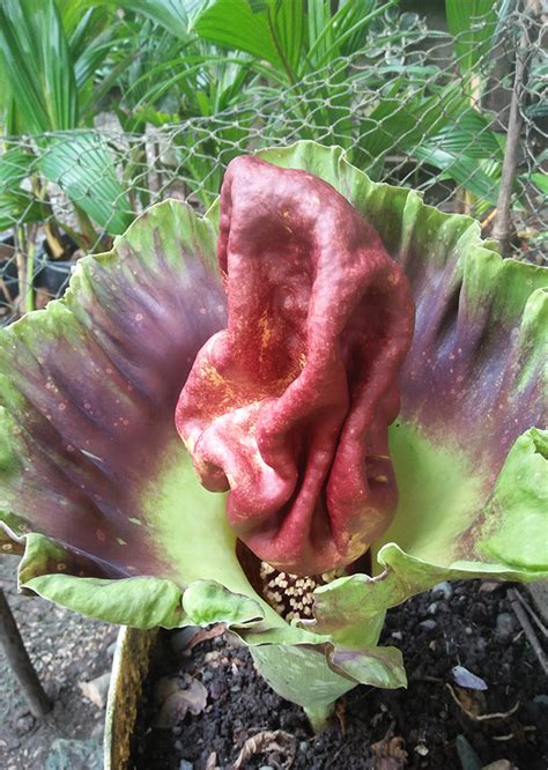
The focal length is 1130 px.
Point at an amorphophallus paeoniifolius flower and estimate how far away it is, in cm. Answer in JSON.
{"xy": [301, 372], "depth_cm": 58.7}
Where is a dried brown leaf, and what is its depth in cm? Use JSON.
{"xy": [267, 747], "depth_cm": 77.1}
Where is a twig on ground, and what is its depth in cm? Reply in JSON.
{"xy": [482, 715], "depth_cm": 78.4}
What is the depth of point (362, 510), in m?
0.608
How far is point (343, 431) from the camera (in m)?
0.596
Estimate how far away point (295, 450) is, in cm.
60.4
